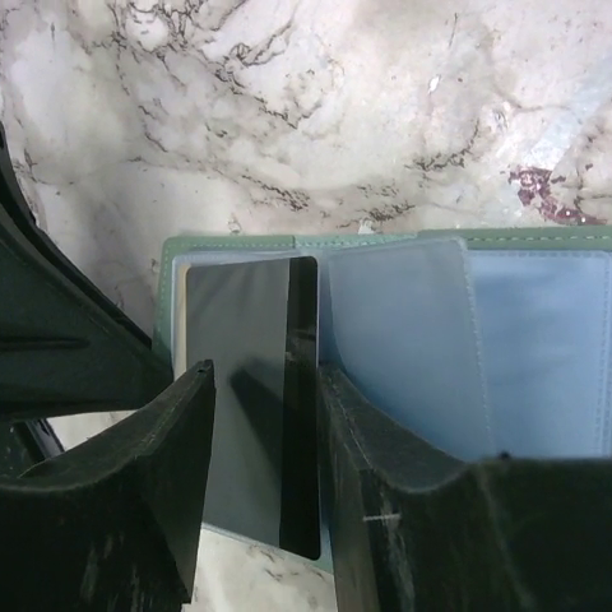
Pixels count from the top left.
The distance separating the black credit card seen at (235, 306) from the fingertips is 24 mm.
